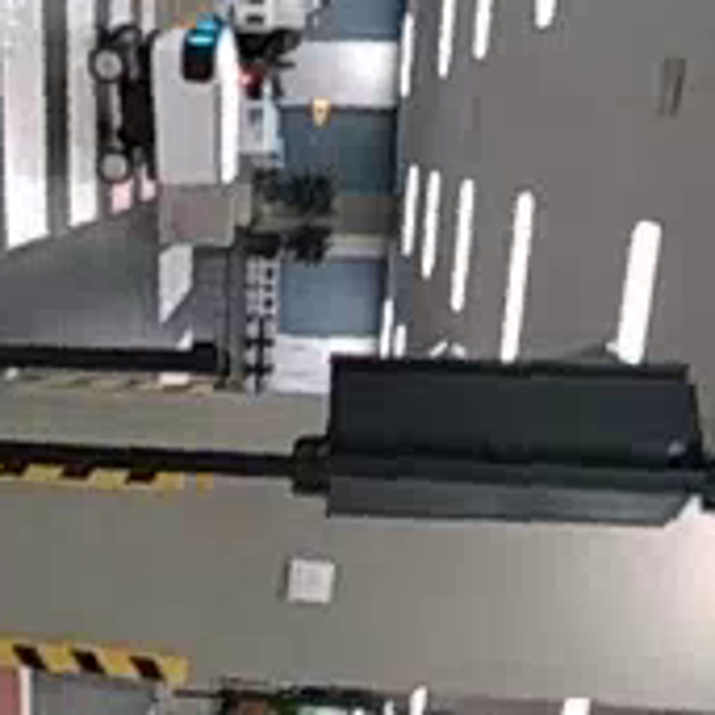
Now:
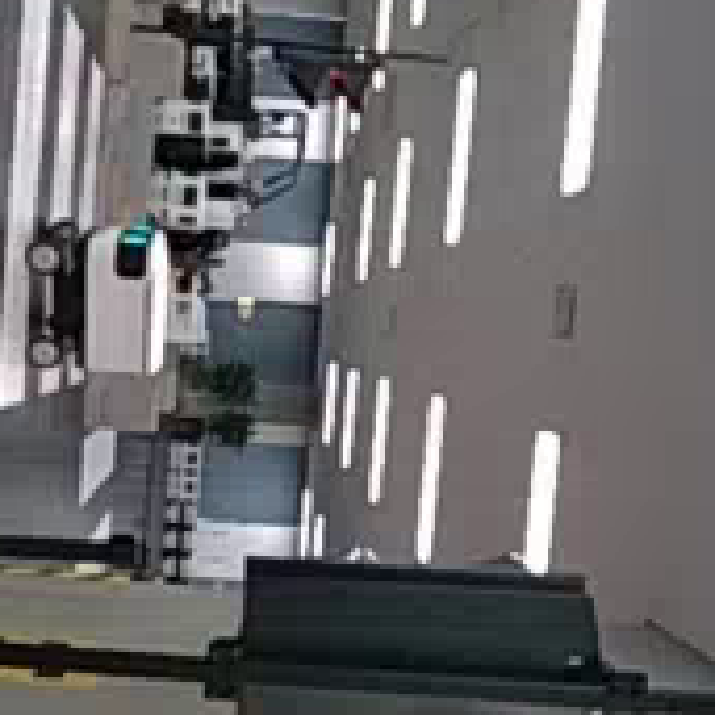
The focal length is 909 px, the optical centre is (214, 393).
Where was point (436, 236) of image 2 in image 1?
[527, 20]
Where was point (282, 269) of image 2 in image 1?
[357, 70]
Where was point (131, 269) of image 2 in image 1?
[199, 73]
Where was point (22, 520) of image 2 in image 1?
[106, 334]
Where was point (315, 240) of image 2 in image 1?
[392, 35]
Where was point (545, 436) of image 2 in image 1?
[643, 231]
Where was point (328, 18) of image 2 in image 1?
out of view
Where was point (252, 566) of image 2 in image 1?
[337, 364]
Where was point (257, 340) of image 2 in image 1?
[332, 149]
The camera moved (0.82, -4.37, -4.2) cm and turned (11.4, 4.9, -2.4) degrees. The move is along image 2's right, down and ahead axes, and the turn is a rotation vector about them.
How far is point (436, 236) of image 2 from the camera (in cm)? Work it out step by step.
In image 1: (527, 20)
Lens distortion: small
Corrected for the turn = (527, 20) rotated by (-11.4, -4.9, 2.4) degrees = (438, 235)
Disparity in x = 438 - 436 = 2 px, too small to triangulate
Depth ~ 714.4 cm
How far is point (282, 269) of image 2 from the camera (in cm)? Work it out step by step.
In image 1: (357, 70)
Lens distortion: small
Corrected for the turn = (357, 70) rotated by (-11.4, -4.9, 2.4) degrees = (282, 269)
Disparity in x = 282 - 282 = 0 px, too small to triangulate
Depth ~ 1256.3 cm
